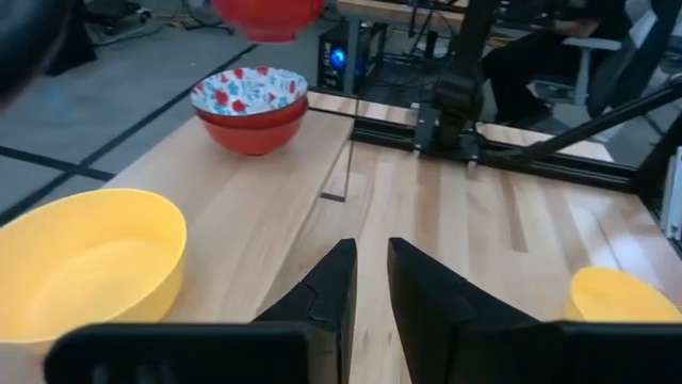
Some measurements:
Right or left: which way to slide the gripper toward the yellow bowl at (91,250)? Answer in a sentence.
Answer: The lateral correction needed for the yellow bowl at (91,250) is to the left.
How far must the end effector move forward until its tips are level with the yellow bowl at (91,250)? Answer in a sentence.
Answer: The approach-axis offset between the TCP and the yellow bowl at (91,250) is 128 mm.
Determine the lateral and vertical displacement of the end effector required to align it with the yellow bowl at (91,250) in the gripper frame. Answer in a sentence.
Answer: In the gripper's own frame, pointing the fingers straight at the yellow bowl at (91,250) calls for a shift of 199 mm to the left and 70 mm down.
